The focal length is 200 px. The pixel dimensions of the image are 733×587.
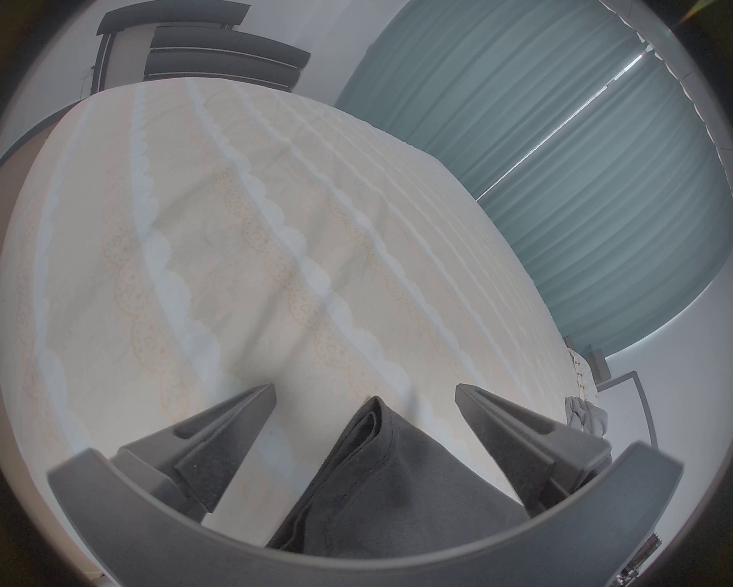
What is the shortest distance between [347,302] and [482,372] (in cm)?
16.2

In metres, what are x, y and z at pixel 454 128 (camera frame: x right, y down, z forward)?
(0.631, -1.180, 1.087)

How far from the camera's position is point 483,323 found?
0.230 meters

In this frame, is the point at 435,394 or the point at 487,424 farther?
the point at 435,394

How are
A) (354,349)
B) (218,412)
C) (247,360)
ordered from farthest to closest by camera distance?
(354,349), (247,360), (218,412)

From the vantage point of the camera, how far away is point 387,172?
0.297m

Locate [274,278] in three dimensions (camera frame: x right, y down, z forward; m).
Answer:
(-0.052, -0.009, 0.106)

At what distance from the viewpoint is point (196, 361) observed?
2.61 inches

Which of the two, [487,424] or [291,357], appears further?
[291,357]

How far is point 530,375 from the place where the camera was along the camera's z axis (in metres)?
0.262

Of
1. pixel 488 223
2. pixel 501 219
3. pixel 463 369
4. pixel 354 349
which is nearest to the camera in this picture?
pixel 354 349

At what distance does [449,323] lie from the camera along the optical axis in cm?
18.4

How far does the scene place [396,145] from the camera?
52.7cm

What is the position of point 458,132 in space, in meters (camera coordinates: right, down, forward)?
(0.659, -1.144, 1.083)

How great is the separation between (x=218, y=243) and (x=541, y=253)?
5.398 ft

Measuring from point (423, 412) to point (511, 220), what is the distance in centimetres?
150.9

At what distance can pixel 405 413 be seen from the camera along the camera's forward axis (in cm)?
11.2

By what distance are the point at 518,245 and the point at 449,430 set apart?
1.510 meters

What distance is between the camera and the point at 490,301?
0.283 meters

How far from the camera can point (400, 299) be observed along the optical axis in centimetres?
15.8

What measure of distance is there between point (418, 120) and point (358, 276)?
1745mm

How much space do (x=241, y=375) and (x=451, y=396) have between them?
147 mm

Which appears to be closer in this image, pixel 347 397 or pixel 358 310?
pixel 347 397
